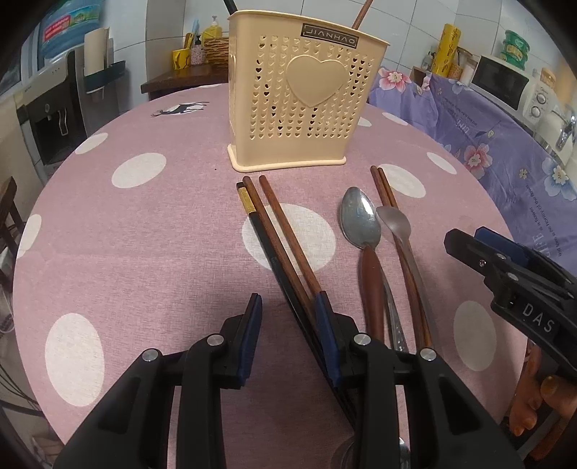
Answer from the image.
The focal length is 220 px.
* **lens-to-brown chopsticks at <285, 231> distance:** 6.5 in
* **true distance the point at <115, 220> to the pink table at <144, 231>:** 1.6 in
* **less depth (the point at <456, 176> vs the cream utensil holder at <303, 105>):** the cream utensil holder at <303, 105>
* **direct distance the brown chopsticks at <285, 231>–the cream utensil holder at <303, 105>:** 4.5 in
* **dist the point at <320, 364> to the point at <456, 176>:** 15.9 in
